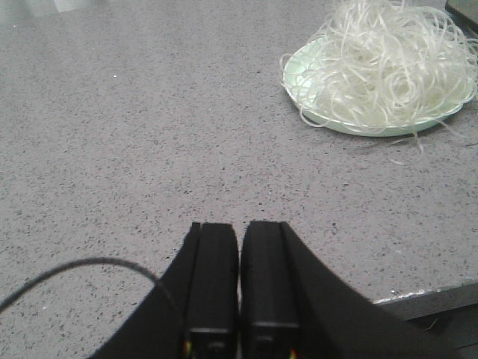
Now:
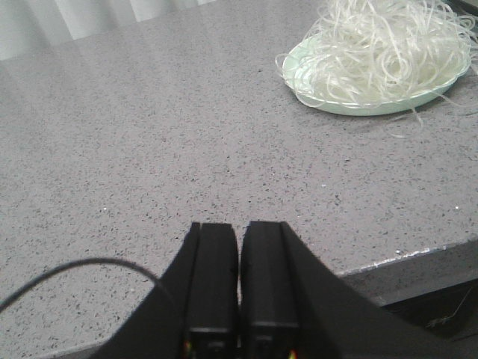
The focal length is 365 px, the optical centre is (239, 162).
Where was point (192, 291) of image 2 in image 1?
on the gripper
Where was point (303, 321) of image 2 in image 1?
on the gripper
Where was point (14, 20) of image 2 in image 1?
out of view
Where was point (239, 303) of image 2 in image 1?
on the gripper
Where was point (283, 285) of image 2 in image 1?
on the gripper
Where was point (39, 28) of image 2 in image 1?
out of view
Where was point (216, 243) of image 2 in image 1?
on the gripper
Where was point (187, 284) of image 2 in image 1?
on the gripper
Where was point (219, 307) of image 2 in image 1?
on the gripper
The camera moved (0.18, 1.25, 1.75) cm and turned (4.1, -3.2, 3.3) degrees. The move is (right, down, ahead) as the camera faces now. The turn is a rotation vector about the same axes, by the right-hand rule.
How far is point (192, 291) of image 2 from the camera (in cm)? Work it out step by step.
Match in image 1: it moves with the camera, so can't triangulate
Depth ≈ 8.2 cm
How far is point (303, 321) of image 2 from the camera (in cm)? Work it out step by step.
Match in image 1: it moves with the camera, so can't triangulate
Depth ≈ 7.5 cm
